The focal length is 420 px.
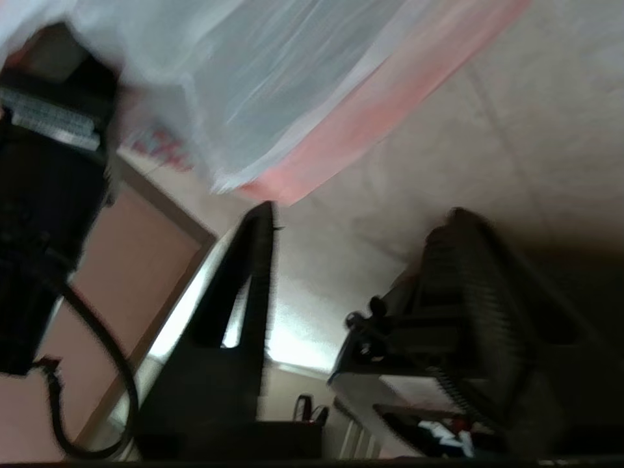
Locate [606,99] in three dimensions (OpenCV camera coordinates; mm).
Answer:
(289, -132, 392)

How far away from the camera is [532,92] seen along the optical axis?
41.4cm

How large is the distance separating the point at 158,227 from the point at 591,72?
0.74 meters

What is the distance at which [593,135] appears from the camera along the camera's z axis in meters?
0.42

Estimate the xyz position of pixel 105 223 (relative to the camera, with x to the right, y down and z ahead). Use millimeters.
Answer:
(-369, -19, 763)

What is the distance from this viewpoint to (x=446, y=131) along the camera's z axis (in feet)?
1.58

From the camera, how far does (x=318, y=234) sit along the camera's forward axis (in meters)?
0.72

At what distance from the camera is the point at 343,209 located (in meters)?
0.64

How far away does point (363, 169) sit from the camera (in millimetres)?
565

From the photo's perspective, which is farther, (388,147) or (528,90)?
(388,147)

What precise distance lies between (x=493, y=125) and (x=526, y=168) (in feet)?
0.24

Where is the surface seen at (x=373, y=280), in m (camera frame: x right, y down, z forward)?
(0.113, 0.085, 0.764)

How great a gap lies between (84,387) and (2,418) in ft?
0.35

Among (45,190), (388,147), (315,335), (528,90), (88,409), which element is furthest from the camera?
(315,335)

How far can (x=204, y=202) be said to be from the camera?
2.621ft

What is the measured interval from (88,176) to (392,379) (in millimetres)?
384

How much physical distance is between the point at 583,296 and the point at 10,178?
559 mm

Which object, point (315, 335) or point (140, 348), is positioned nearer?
point (140, 348)

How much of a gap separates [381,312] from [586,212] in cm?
28.3

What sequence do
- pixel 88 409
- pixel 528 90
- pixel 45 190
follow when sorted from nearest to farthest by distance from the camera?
1. pixel 45 190
2. pixel 528 90
3. pixel 88 409

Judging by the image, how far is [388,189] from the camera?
57.9 centimetres

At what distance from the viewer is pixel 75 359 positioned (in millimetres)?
690

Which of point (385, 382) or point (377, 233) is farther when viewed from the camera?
point (377, 233)
